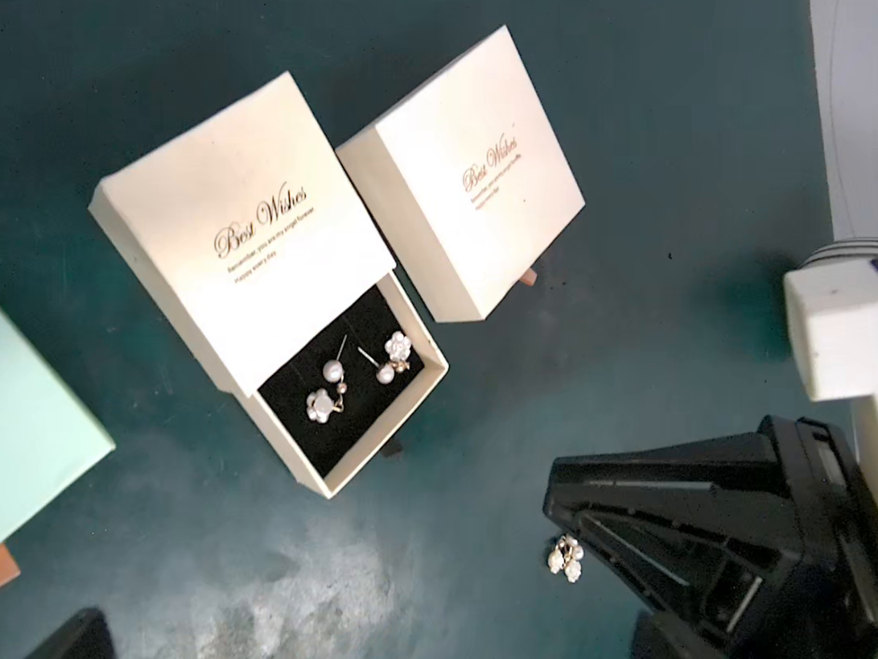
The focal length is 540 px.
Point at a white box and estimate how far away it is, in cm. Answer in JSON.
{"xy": [459, 169], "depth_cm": 23.3}
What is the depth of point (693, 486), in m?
0.210
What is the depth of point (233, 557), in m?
0.218
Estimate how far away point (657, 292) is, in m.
0.369
